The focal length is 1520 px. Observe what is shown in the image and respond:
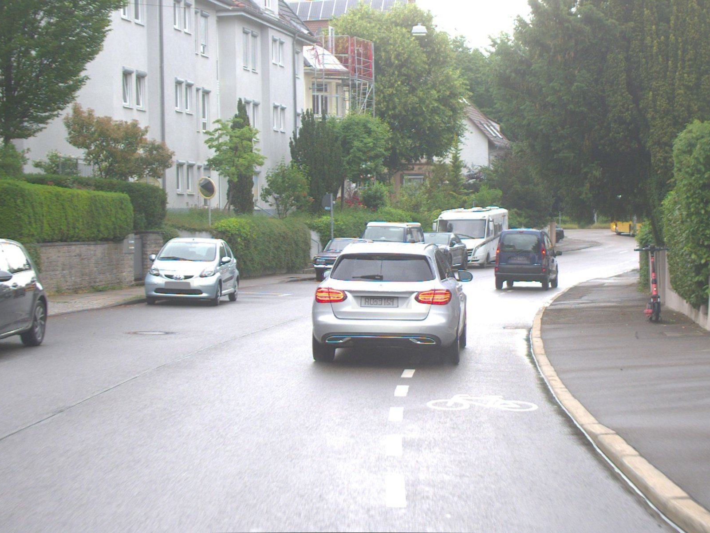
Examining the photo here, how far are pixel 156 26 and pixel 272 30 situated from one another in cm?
1362

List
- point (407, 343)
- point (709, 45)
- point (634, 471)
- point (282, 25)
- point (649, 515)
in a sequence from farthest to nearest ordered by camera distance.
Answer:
point (282, 25) → point (709, 45) → point (407, 343) → point (634, 471) → point (649, 515)

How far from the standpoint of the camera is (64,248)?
33.7m

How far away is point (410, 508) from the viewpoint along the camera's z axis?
27.9 feet

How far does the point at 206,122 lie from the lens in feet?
177

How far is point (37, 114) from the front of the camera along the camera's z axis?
116 ft

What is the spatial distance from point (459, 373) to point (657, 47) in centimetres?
1382

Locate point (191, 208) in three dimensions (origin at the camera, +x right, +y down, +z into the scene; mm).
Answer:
(-5160, -1828, 48071)

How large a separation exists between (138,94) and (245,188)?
4.87 metres

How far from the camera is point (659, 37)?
29013 millimetres

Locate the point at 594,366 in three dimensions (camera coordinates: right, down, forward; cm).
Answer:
(280, 116, 1779)

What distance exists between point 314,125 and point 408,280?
4603 centimetres

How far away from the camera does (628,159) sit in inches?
1234

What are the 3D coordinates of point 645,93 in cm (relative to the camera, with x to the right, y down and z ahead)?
(571, -339, 2999)

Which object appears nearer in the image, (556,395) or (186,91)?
(556,395)

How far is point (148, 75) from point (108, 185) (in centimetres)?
848

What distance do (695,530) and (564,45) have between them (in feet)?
79.9

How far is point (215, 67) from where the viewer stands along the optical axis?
56.0 meters

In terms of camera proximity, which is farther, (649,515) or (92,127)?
(92,127)

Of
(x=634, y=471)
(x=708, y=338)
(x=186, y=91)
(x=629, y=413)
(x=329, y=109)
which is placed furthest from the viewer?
(x=329, y=109)

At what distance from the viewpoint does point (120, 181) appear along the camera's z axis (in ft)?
137

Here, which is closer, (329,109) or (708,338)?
(708,338)

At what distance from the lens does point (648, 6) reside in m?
29.4
